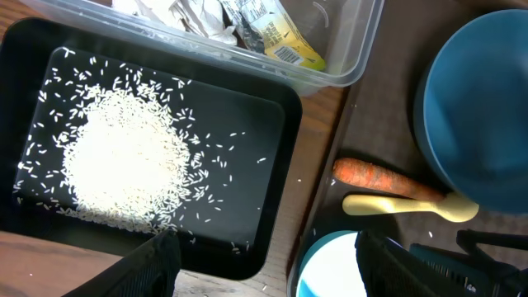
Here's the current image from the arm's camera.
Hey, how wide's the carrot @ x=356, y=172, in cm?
2.2 centimetres
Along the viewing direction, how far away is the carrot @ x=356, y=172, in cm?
26.8 centimetres
